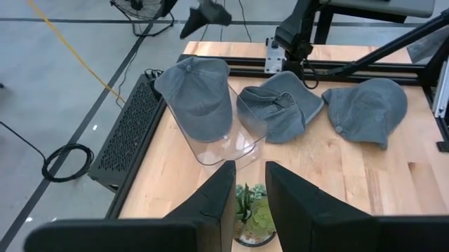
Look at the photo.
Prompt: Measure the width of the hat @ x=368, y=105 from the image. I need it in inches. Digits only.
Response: 7.5

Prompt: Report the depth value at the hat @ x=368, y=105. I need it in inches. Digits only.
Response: 22.2

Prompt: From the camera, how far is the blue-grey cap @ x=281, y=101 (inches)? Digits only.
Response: 24.8

